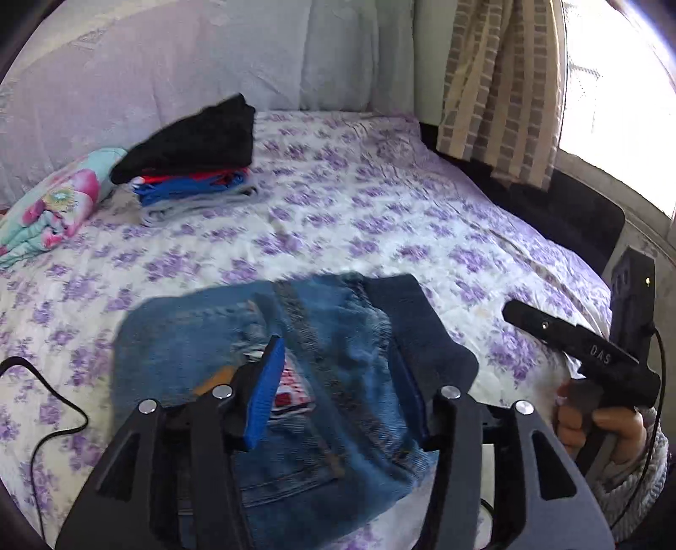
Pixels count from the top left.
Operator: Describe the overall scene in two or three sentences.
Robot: A gripper is reaching toward a piece of clothing on a bed covered with a flowered sheet. Behind it are a stack of folded clothes and a bundled piece of colorful fabric, with a bright window and a patterned curtain on the right. A person's hand holds another black device at the right edge.
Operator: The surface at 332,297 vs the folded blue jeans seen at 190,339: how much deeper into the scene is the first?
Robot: The surface at 332,297 is farther by 3.5 cm.
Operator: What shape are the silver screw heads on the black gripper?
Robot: They are round.
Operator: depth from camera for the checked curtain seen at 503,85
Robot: Maybe 47.2 cm.
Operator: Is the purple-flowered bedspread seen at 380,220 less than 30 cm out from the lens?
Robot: Nope.
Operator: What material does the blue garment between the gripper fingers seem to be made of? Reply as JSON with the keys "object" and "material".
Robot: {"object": "blue garment", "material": "denim"}
